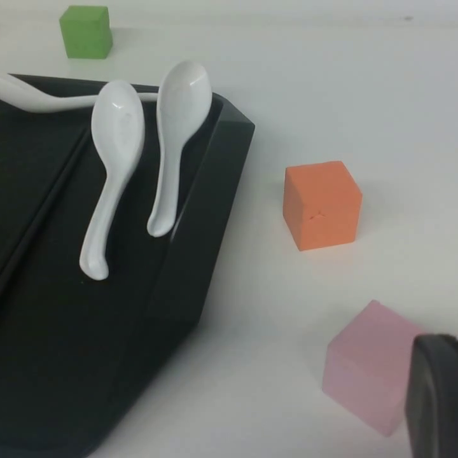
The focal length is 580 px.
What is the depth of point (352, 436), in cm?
24.8
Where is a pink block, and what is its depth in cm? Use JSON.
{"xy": [366, 374], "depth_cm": 23.2}
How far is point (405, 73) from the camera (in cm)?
49.0
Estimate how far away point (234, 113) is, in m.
0.379
